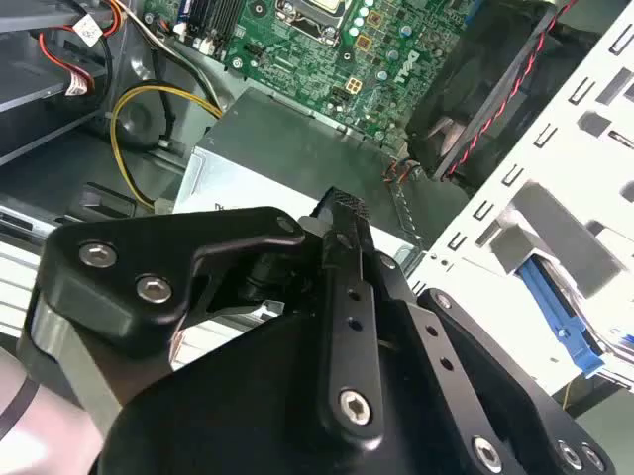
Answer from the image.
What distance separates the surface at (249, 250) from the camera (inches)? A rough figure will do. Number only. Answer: 4
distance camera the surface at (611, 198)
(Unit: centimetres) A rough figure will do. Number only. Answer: 37
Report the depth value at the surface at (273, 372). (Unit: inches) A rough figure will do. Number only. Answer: 3
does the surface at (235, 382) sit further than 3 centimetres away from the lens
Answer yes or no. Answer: Yes.
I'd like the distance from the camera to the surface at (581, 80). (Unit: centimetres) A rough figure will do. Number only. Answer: 17
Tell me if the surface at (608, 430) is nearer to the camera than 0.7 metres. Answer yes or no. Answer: No.
